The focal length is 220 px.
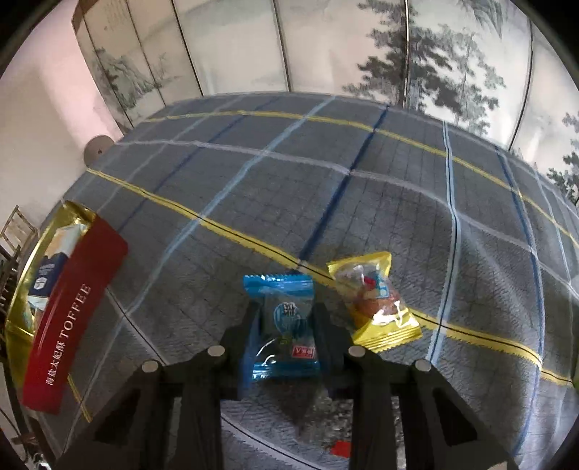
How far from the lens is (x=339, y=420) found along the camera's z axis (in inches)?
3.53

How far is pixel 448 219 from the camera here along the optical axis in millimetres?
140

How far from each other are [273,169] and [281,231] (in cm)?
8.3

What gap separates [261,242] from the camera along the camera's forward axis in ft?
0.531

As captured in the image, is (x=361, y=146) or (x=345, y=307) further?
(x=361, y=146)

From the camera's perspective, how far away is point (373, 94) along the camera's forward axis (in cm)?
62.0

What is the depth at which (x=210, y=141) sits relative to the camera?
27.8 centimetres

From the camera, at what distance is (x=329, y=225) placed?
16.3 cm

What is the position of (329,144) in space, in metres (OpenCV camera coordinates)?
(0.050, -0.120, 0.228)

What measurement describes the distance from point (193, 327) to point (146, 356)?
46 mm

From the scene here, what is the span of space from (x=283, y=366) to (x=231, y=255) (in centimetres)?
8.7

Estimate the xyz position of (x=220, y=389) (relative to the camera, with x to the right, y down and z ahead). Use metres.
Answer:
(-0.022, 0.047, 0.062)

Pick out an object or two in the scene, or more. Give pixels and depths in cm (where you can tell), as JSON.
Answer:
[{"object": "blue wrapped snack", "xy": [286, 321], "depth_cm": 11.5}, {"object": "yellow wrapped snack", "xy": [376, 299], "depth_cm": 10.5}, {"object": "red label", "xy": [341, 449]}]

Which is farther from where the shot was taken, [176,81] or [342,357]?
[176,81]

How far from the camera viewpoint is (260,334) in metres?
0.111

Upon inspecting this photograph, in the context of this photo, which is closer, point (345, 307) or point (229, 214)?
point (345, 307)

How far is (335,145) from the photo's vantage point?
22.5cm

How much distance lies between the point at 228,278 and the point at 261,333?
0.169 feet
